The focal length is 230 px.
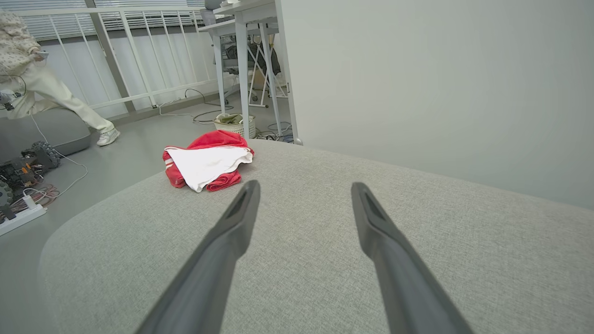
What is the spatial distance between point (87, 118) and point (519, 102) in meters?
2.863

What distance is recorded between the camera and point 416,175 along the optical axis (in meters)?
0.383

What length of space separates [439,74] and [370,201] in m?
0.537

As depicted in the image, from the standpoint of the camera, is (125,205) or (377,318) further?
(125,205)

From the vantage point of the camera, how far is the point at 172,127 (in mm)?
2358

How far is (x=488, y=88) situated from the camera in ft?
1.460

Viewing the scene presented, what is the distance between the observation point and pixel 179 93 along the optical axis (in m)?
2.862

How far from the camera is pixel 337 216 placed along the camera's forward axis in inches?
12.01

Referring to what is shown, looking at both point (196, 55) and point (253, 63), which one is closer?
point (253, 63)

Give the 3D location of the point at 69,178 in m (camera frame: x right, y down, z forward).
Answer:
(-1.758, 0.085, 1.712)

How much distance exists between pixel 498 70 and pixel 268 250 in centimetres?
52.5

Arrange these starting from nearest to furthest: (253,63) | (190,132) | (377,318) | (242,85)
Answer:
(377,318)
(242,85)
(190,132)
(253,63)

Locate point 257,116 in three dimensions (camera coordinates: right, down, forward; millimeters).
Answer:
(-376, -485, 2212)

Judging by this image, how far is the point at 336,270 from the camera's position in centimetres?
23.6

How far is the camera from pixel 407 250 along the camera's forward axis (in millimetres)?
71

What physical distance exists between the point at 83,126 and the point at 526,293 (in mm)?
2946

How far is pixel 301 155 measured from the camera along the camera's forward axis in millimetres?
505
